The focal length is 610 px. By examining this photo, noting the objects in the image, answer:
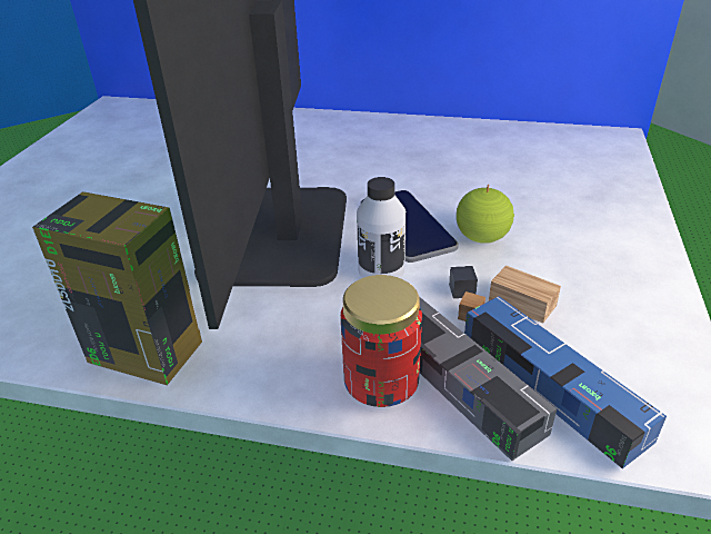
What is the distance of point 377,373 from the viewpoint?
1.730ft

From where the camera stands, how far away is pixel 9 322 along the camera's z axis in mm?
672

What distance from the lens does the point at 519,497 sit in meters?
1.299

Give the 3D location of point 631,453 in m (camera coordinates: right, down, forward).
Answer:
(0.222, 0.150, 0.493)

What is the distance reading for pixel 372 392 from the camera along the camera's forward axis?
543 millimetres

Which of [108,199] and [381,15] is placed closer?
[108,199]

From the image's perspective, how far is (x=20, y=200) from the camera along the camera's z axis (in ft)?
2.912

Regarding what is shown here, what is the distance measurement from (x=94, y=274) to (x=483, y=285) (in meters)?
0.409

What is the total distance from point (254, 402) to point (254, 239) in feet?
0.848

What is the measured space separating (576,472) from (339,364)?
0.234m

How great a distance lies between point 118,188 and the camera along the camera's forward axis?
0.909 meters

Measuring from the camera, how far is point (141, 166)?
3.166ft

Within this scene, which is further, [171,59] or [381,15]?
[381,15]

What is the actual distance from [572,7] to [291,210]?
56.3 cm

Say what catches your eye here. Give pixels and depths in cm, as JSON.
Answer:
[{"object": "block", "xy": [526, 293], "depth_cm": 64.2}, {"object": "bottle", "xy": [381, 230], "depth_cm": 66.2}, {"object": "box", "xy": [568, 382], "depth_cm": 53.0}, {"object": "monitor", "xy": [239, 145], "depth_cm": 57.9}]

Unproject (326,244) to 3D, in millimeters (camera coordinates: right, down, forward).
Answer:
(-36, -28, 758)

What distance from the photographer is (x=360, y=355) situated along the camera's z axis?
0.521 m

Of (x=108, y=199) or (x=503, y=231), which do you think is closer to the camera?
(x=108, y=199)
